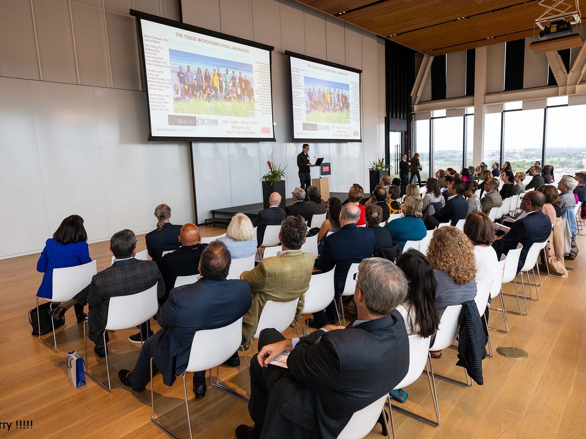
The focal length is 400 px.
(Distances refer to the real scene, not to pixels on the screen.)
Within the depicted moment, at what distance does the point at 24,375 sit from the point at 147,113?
20.9ft

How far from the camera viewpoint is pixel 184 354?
2.43 m

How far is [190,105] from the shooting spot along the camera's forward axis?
9.19 metres

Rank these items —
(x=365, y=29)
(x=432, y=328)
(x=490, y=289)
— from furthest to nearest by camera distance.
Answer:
1. (x=365, y=29)
2. (x=490, y=289)
3. (x=432, y=328)

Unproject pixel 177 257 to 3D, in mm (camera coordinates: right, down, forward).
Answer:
(-1024, 337, 3511)

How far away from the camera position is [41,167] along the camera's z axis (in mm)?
7503

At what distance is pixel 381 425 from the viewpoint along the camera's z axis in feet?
8.26

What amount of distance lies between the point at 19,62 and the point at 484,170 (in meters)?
10.5

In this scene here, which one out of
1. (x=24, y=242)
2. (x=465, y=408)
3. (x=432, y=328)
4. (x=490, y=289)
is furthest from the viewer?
(x=24, y=242)

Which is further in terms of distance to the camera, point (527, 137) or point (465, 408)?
point (527, 137)

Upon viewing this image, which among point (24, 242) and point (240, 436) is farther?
point (24, 242)

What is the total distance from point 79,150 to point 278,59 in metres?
6.31

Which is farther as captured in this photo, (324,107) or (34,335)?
(324,107)

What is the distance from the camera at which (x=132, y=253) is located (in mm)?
3121

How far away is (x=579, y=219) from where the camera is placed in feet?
30.8

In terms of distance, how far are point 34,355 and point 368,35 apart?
606 inches

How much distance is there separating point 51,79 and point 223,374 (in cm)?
706

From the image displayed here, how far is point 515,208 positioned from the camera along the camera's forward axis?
922 cm

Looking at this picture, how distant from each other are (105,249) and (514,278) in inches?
276

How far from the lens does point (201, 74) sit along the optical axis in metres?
9.43

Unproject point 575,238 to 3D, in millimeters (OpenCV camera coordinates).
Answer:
(5181, 356, 7388)

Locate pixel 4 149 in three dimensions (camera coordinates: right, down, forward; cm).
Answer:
(-515, -125, 703)

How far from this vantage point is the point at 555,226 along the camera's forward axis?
540 cm
